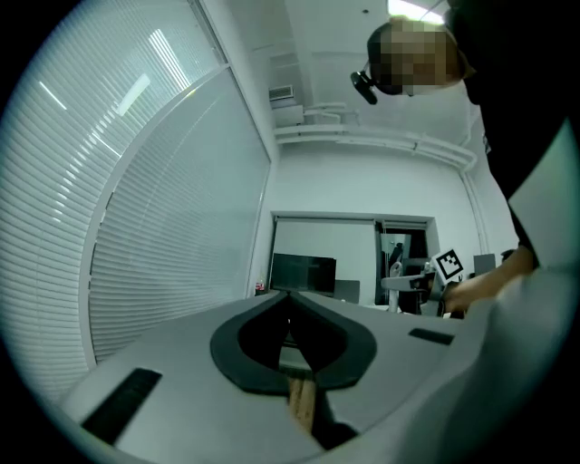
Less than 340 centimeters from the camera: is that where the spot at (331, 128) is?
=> yes
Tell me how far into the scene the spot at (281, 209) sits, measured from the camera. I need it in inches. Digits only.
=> 65.6
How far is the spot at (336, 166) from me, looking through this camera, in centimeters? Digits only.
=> 172.9
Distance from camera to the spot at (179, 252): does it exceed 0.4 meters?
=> yes
